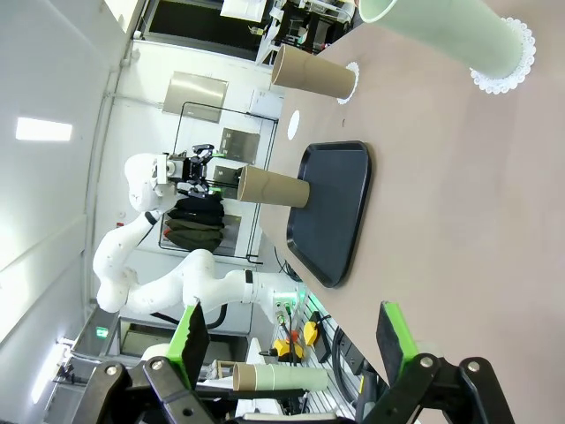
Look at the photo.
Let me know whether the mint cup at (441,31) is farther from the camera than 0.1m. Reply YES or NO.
YES.
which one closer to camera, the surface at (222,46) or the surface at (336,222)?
The surface at (336,222).
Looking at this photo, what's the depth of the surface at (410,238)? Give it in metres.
Approx. 0.39m.
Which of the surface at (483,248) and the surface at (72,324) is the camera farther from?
The surface at (72,324).
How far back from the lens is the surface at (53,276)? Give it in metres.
Approx. 2.90m.
